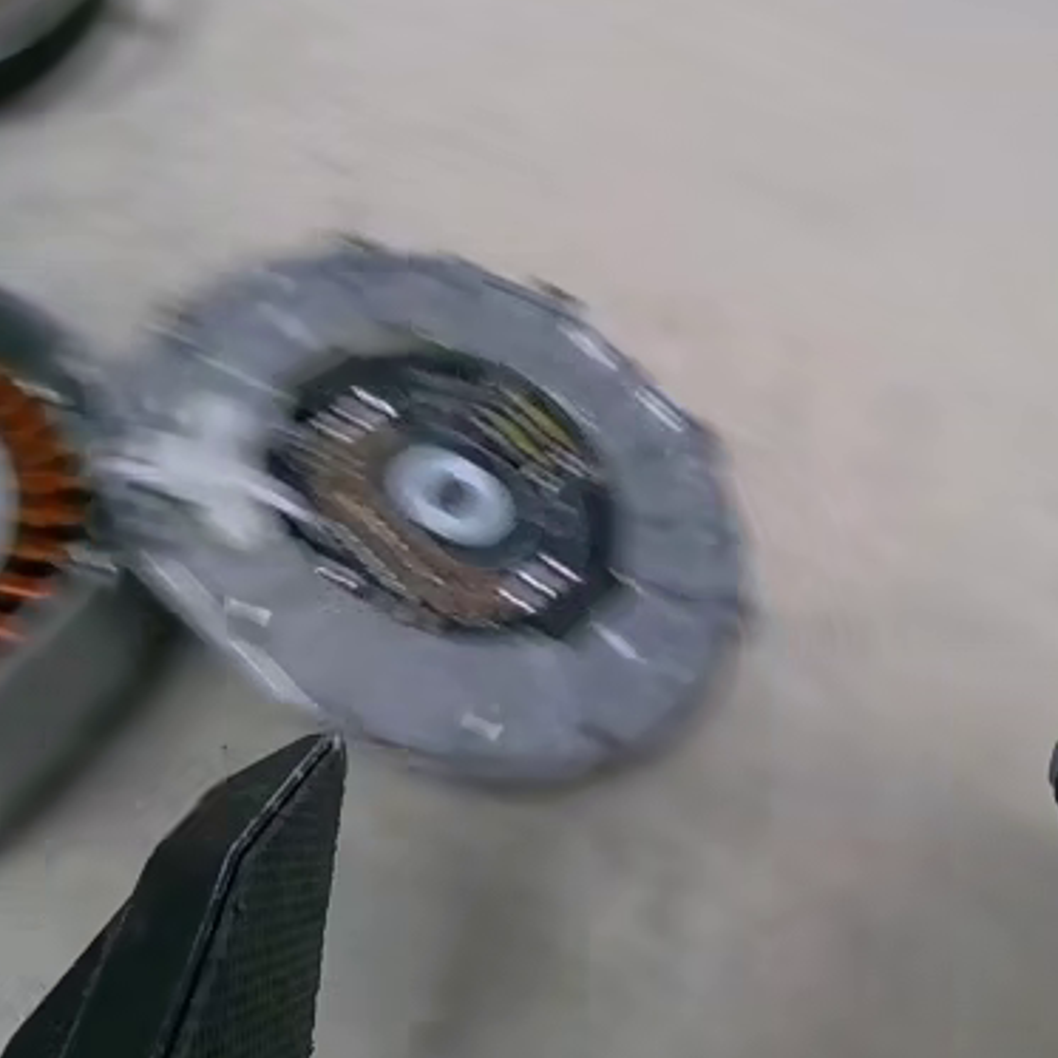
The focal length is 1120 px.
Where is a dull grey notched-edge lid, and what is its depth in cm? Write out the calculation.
Pixel: (404, 486)
Endpoints: (197, 292), (671, 736)
Size in the image = √((671 − 197)² + (736 − 292)²) = 649 px
Actual size ≈ 9.6 cm
Distance = focal length × actual size / size in the image = 1120 × 9.6 / 649 = 16.6 cm
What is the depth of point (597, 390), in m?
0.18
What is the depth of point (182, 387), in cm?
15.2
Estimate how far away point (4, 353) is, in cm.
15.4
